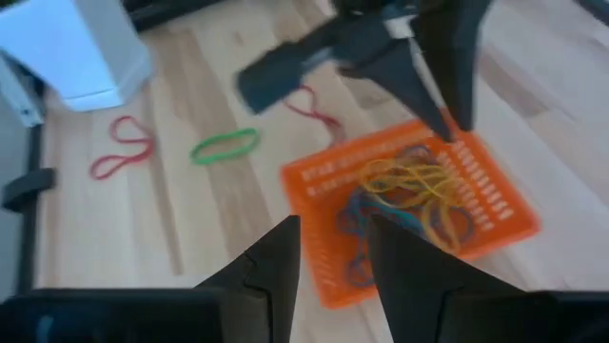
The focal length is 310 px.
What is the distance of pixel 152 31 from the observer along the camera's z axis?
455 millimetres

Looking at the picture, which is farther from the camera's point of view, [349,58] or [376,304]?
[376,304]

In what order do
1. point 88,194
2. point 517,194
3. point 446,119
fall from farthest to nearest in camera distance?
point 88,194, point 517,194, point 446,119

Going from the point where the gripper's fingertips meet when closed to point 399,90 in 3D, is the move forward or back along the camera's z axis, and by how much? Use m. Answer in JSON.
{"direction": "forward", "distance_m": 0.051}

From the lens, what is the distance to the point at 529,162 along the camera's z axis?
280mm

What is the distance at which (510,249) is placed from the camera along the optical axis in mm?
248

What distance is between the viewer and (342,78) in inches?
14.12

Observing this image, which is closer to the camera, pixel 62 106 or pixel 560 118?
pixel 560 118

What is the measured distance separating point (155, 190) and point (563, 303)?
1.130ft

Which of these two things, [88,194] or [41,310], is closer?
[41,310]

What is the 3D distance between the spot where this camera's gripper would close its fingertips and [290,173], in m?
0.144

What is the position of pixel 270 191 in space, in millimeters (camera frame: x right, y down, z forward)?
(-35, 17, 304)

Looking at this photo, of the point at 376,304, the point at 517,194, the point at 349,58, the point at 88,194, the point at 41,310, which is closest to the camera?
the point at 41,310

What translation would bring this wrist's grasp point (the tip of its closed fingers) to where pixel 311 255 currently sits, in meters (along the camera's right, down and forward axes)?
(-0.007, 0.038, 0.103)

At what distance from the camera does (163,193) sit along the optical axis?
0.320 metres

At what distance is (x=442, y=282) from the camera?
0.202ft

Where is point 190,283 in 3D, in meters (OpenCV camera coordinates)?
(-0.102, 0.097, 0.272)

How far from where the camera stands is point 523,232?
199 millimetres

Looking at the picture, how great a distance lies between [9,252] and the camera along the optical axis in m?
0.314

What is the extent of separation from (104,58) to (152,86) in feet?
0.214

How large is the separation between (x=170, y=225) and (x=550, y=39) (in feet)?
1.492

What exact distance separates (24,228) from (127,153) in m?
0.128

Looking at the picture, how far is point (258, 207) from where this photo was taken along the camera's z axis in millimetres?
298

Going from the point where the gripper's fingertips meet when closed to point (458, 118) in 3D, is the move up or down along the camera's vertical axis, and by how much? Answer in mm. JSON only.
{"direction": "up", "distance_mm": 50}

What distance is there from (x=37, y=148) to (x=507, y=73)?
555mm

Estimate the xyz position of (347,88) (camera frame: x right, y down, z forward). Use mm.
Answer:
(47, -98, 351)

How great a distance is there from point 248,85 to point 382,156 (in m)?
0.161
